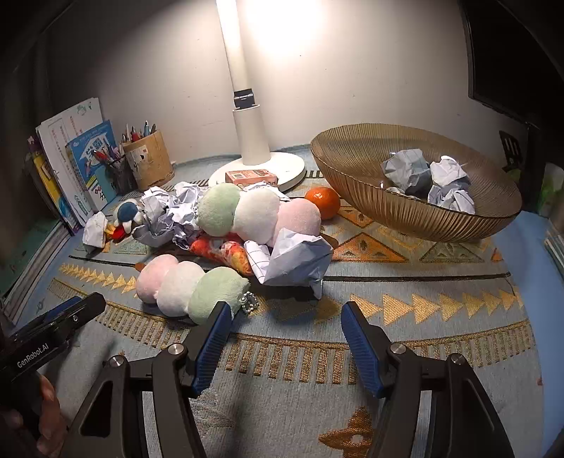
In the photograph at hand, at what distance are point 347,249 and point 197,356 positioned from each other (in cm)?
16.5

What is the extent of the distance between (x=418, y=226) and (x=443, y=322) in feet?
0.261

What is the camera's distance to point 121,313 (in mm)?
175

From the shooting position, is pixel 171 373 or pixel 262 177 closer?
pixel 171 373

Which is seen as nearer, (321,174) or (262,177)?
(262,177)

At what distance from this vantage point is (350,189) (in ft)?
0.542

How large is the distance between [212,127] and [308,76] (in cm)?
21.8

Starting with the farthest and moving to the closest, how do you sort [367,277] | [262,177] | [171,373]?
1. [262,177]
2. [367,277]
3. [171,373]

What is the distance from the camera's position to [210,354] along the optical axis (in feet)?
0.267

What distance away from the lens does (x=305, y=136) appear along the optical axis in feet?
1.212

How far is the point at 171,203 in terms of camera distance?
238 mm

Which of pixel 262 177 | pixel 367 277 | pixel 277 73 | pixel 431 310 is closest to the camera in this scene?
pixel 431 310

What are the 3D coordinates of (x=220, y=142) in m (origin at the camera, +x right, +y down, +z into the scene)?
(-0.135, -0.226, 0.403)

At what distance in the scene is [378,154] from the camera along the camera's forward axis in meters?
0.302

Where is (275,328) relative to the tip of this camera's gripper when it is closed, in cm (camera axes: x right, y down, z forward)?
(-0.8, 2.2, 2.5)

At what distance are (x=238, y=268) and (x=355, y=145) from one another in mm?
258

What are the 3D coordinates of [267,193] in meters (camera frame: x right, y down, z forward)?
(-0.015, -0.049, 0.185)

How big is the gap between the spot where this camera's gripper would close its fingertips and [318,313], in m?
0.039

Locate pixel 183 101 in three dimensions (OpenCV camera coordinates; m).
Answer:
(-0.212, -0.310, 0.340)

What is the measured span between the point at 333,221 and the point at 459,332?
17.1 cm

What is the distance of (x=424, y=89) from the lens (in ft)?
0.808

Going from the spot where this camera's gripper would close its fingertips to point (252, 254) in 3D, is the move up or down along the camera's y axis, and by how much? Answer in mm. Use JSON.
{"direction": "up", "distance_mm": 33}

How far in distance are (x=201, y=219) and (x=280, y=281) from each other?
0.097 metres

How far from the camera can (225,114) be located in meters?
0.357

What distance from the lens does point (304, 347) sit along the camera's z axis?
139 mm

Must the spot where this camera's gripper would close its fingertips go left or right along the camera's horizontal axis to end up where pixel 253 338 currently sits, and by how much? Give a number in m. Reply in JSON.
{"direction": "left", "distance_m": 0.024}
